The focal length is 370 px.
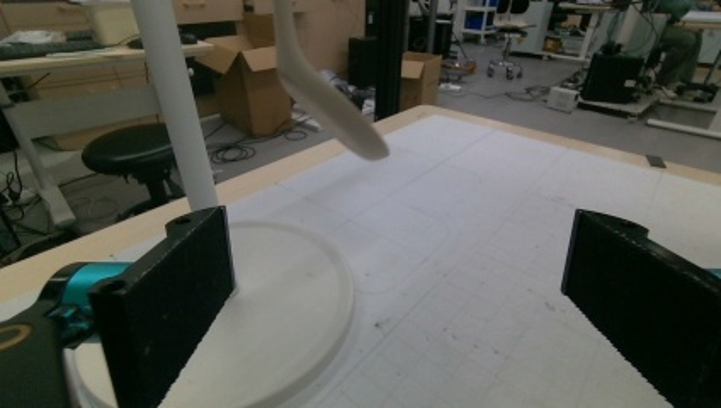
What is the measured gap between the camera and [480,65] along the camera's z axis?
4310 millimetres

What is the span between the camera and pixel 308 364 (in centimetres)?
24.7

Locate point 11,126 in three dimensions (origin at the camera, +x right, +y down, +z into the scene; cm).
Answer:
(-142.3, -31.5, 149.2)

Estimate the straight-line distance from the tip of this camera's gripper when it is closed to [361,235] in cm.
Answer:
27.7

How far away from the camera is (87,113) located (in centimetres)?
171.8

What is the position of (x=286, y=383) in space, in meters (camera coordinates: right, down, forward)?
(-0.047, 0.114, 0.235)

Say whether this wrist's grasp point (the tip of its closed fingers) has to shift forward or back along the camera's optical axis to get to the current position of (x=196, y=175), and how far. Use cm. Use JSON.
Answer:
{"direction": "forward", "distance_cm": 12.2}

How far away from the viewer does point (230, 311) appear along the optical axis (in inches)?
11.18

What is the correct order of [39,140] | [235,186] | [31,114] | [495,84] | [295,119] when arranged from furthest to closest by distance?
[495,84] → [295,119] → [39,140] → [31,114] → [235,186]

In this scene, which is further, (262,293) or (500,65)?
(500,65)

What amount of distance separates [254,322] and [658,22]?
4.124 metres

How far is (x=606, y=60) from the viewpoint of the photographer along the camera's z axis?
2908 millimetres

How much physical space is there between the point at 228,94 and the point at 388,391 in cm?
239.0

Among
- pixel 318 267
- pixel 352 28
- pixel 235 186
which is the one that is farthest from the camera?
pixel 352 28

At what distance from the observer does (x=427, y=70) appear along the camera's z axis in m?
2.701

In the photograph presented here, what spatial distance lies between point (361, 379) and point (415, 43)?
3.730 meters

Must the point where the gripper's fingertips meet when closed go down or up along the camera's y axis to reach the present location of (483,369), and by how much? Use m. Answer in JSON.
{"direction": "down", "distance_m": 0.109}

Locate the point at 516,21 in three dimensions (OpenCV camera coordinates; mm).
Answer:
(1752, -2066, 4139)

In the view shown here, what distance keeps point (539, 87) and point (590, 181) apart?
12.187 ft

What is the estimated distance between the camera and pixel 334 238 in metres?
0.385

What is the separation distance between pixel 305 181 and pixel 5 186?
1.874m

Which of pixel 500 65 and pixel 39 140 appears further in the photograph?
pixel 500 65

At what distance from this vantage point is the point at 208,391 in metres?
0.228

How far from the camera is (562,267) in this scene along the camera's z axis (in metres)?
0.351

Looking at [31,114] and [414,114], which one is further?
[31,114]

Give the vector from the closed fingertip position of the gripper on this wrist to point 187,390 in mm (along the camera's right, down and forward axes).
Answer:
(-118, 109, 116)

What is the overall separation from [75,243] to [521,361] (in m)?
0.435
